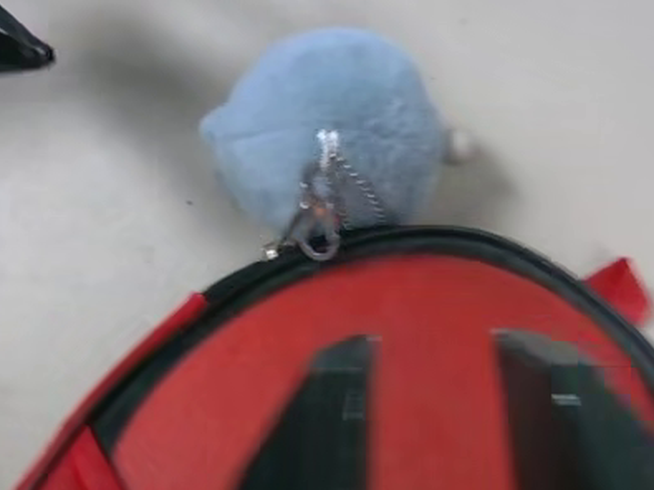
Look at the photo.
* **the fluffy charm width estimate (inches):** 3
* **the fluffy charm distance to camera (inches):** 8
